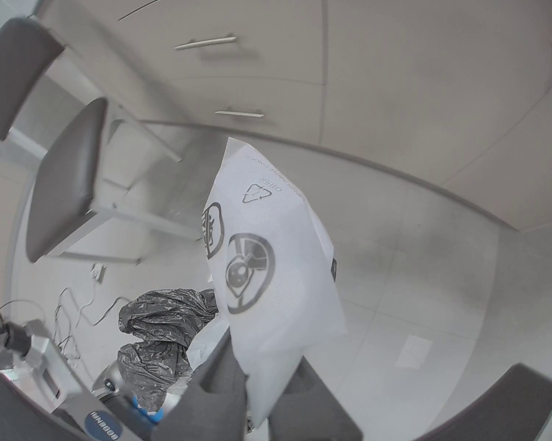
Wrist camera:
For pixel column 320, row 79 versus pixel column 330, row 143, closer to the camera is pixel column 320, row 79.
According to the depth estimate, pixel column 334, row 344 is 52 cm from the camera.
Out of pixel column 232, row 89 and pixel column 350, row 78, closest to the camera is pixel column 350, row 78.
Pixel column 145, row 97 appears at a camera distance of 52 cm.
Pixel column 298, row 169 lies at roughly 66 cm from the camera.
